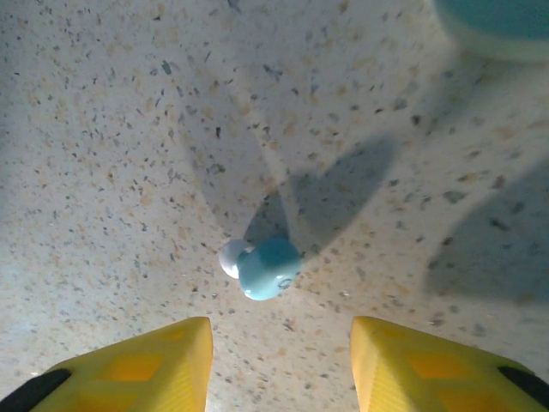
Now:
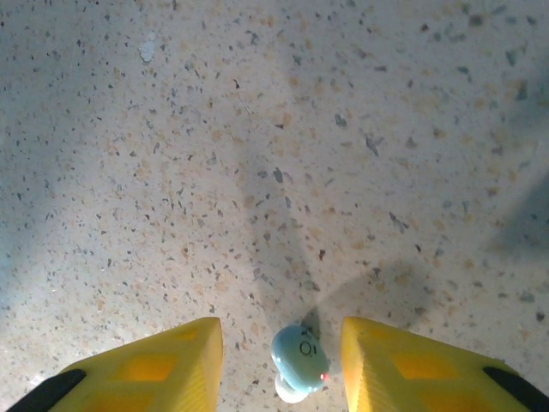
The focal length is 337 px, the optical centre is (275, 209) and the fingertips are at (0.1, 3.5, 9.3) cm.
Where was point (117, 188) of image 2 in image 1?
[45, 136]
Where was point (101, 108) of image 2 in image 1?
[16, 63]
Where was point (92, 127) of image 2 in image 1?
[13, 84]
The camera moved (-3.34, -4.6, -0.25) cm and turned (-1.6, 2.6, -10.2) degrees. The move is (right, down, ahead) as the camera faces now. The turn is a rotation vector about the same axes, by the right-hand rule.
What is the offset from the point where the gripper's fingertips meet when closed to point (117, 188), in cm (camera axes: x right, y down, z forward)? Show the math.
Same point in image 1: (45, 136)
Lens distortion: small
Without the rotation = (45, 136) rotated by (1.6, -2.6, 10.2) degrees = (38, 81)
Shift in y = 81 − 188 = -107 px
Pixels from centre = 81 − 209 = -128 px
Depth = (focal length × move down − pixels from centre × move ahead) ÷ shift = (337 × (-4.6) − (-128) × (-0.25)) ÷ (-107) = (-1550.2 − 32) ÷ (-107) = -1582.2 ÷ (-107) = 14.8 cm
Right of the camera = (x − centre x) × depth ÷ focal length = (117 − 275) × 14.8 ÷ 337 = -6.9 cm
Down from the camera = (y − centre y) × depth ÷ focal length = (188 − 209) × 14.8 ÷ 337 = -0.9 cm
Offset = (right, down, depth) − fingertips = (-6.9, -0.9, 14.8) − (0.1, 3.5, 9.3) = (-7.0, -4.4, 5.5) cm
If I closed now, would that point be between the fingertips? no
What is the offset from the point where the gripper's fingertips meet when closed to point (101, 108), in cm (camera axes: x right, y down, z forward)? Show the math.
Same point in image 1: (16, 63)
Lens distortion: small
Without the rotation = (16, 63) rotated by (1.6, -2.6, 10.2) degrees = (20, -1)
Shift in y = -1 − 108 = -109 px
Pixels from centre = -1 − 209 = -210 px
Depth = (focal length × move down − pixels from centre × move ahead) ÷ shift = (337 × (-4.6) − (-210) × (-0.25)) ÷ (-109) = (-1550.2 − 52.5) ÷ (-109) = -1602.7 ÷ (-109) = 14.7 cm
Right of the camera = (x − centre x) × depth ÷ focal length = (101 − 275) × 14.7 ÷ 337 = -7.6 cm
Down from the camera = (y − centre y) × depth ÷ focal length = (108 − 209) × 14.7 ÷ 337 = -4.4 cm
Offset = (right, down, depth) − fingertips = (-7.6, -4.4, 14.7) − (0.1, 3.5, 9.3) = (-7.7, -7.9, 5.4) cm
If I closed now, would that point be between the fingertips? no
